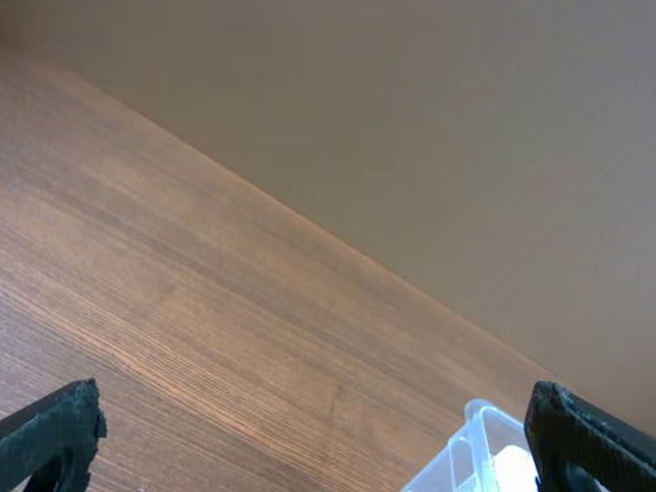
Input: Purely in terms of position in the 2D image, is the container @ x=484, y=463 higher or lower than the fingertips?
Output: Lower.
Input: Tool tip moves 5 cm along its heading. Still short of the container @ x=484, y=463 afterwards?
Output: yes
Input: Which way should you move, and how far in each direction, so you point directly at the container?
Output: 9.3 cm to the right and 14.4 cm down.
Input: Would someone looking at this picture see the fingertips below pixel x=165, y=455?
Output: No.
